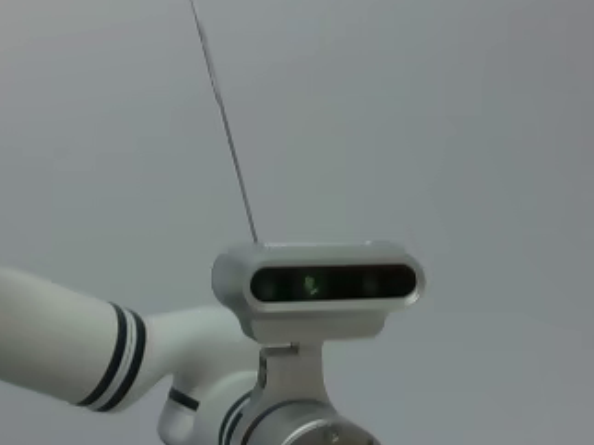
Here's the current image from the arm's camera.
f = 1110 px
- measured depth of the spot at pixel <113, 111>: 0.901 m
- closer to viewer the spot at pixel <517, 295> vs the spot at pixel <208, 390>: The spot at pixel <208, 390>
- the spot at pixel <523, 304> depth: 0.960 m
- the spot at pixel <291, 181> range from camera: 0.927 m
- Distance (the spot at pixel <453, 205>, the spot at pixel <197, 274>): 0.228 m
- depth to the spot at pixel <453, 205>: 0.953 m
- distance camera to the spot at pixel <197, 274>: 0.907 m
